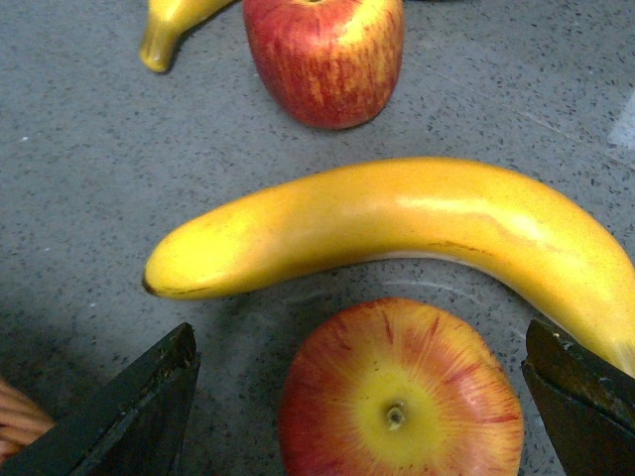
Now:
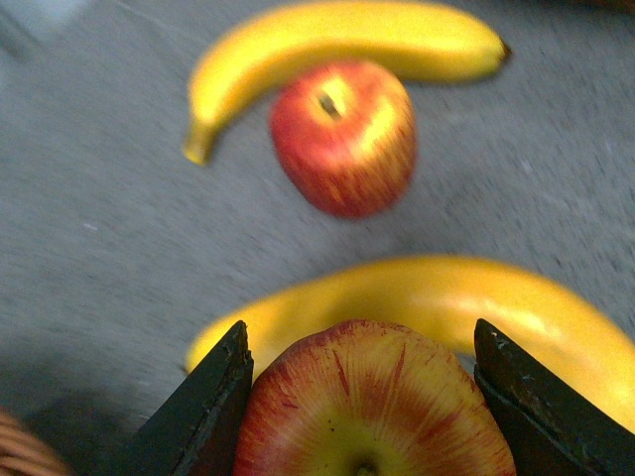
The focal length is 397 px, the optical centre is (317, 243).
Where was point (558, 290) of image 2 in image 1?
[547, 190]
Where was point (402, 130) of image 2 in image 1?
[392, 17]
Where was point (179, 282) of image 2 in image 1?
[133, 197]
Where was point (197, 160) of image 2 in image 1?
[156, 66]
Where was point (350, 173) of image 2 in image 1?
[335, 61]
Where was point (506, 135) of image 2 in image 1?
[490, 54]
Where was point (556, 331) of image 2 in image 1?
[546, 228]
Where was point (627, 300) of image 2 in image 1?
[604, 215]
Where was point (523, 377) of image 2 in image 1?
on the gripper
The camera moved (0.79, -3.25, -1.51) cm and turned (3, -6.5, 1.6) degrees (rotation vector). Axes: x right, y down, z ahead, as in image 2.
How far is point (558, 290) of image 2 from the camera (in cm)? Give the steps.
Match in image 1: (547, 190)
Lens distortion: small
Without the rotation = (547, 190) rotated by (-3, 6.5, -1.6) degrees = (608, 200)
Shift in y = 200 - 290 = -90 px
Pixels from centre = 200 - 243 = -43 px
Depth = (focal length * move down - pixels from centre * move ahead) / shift = (397 * (-3.25) - (-43) * (-1.51)) / (-90) = (-1290.25 - 64.93) / (-90) = -1355.18 / (-90) = 15.1 cm
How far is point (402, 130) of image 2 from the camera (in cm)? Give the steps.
Match in image 1: (392, 17)
Lens distortion: small
Without the rotation = (392, 17) rotated by (-3, 6.5, -1.6) degrees = (431, 36)
Shift in y = 36 - 130 = -94 px
Pixels from centre = 36 - 243 = -207 px
Depth = (focal length * move down - pixels from centre * move ahead) / shift = (397 * (-3.25) - (-207) * (-1.51)) / (-94) = (-1290.25 - 312.57) / (-94) = -1602.82 / (-94) = 17.1 cm
